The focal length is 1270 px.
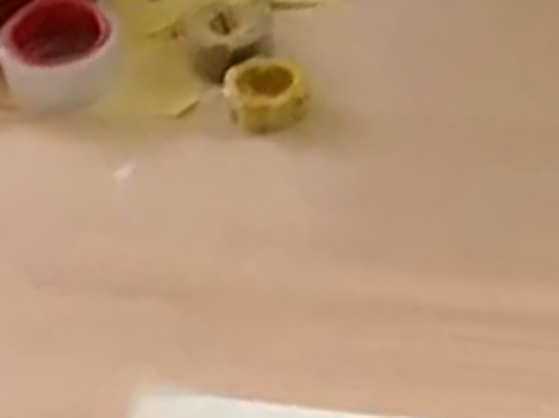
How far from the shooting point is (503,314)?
0.821 metres

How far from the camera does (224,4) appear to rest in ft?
3.379

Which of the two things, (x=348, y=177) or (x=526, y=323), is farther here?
(x=348, y=177)

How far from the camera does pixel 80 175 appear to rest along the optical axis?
91.9cm

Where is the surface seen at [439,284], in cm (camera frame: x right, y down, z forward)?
(10.6, 5.0, 84.7)

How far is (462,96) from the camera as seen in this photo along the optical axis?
96.9 centimetres

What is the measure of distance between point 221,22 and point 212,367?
1.080 feet

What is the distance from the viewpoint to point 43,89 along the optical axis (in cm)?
98.7

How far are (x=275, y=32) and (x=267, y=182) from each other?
167 millimetres

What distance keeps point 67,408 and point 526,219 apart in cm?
33.6

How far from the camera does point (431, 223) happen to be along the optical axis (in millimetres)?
883

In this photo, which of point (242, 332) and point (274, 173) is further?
point (274, 173)

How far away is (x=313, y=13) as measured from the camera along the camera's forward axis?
1049 millimetres

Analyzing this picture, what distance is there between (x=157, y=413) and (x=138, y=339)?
8.3cm

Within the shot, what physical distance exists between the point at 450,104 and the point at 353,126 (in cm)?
7.5

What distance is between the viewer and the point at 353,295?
846mm

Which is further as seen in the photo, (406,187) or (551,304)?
(406,187)

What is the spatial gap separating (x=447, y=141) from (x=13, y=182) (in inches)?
12.51

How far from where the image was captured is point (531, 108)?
952 mm

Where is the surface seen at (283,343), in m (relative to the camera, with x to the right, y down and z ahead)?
(0.002, 0.086, 0.821)

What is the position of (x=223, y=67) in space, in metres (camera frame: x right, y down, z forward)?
(-0.044, -0.110, 0.991)
